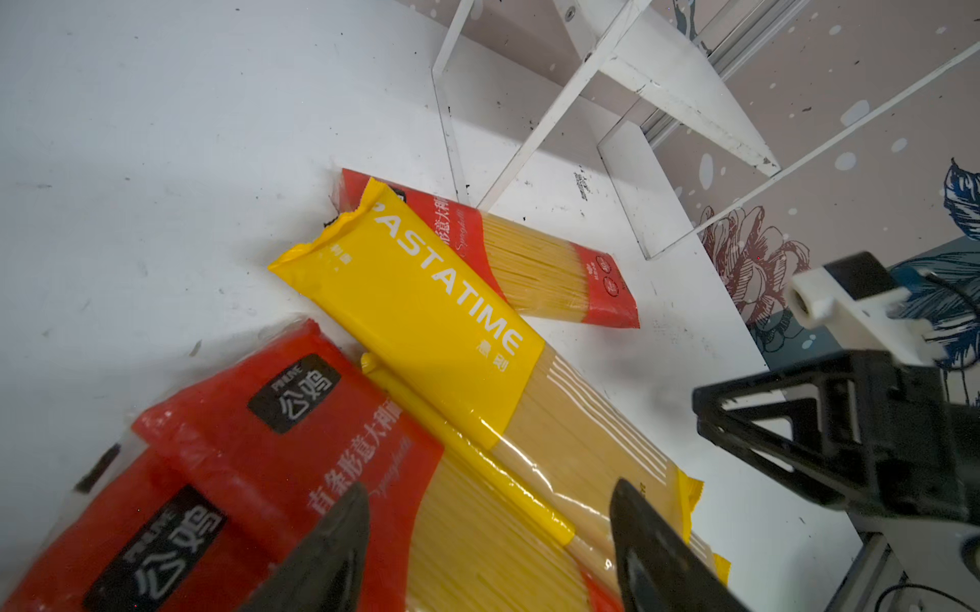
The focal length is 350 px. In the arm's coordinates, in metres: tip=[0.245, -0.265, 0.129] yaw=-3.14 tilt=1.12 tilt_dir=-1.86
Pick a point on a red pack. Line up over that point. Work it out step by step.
Red pack: pixel (154, 551)
Where the gripper would land: (391, 514)
Gap right in the picture: about -0.078 m
Gap up in the picture: about -0.011 m
Picture right, in the arm's axes = (cos(yaw), sin(yaw)) = (cos(-3.14), sin(-3.14)) = (-1.000, -0.002)
Picture up, in the arm's axes = (-sin(yaw), cos(yaw)) = (0.002, -1.000)
Move = gap right * picture right + gap up * picture up = -0.078 * (-1.000, -0.002) + (-0.011) * (0.002, -1.000) = (0.078, 0.011) m
Goal = tip + move = (0.245, -0.265) + (0.078, 0.011) = (0.323, -0.254) m
Length of the move = sqrt(0.078^2 + 0.011^2) = 0.079 m
Lined up to begin with (within 0.02 m)? 0.079 >= 0.02, so no
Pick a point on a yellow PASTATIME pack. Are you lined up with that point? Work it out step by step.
Yellow PASTATIME pack: pixel (379, 271)
Where the gripper would land: (391, 514)
Gap right in the picture: about -0.027 m
Gap up in the picture: about 0.110 m
Picture right, in the arm's axes = (cos(yaw), sin(yaw)) = (cos(-3.14), sin(-3.14)) = (-1.000, -0.002)
Picture up, in the arm's axes = (-sin(yaw), cos(yaw)) = (0.002, -1.000)
Move = gap right * picture right + gap up * picture up = -0.027 * (-1.000, -0.002) + 0.110 * (0.002, -1.000) = (0.027, -0.110) m
Goal = tip + move = (0.245, -0.265) + (0.027, -0.110) = (0.272, -0.375) m
Length of the move = sqrt(0.027^2 + (-0.110)^2) = 0.113 m
Lined up (within 0.02 m)? 0.113 >= 0.02, so no
